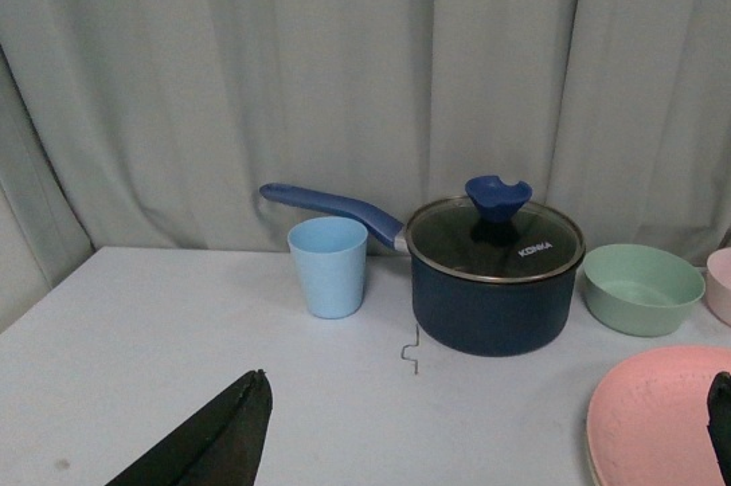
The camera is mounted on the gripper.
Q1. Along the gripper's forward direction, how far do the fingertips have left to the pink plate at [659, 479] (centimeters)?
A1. 17.1 centimeters

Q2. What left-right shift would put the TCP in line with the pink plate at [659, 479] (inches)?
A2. 6.0 inches right

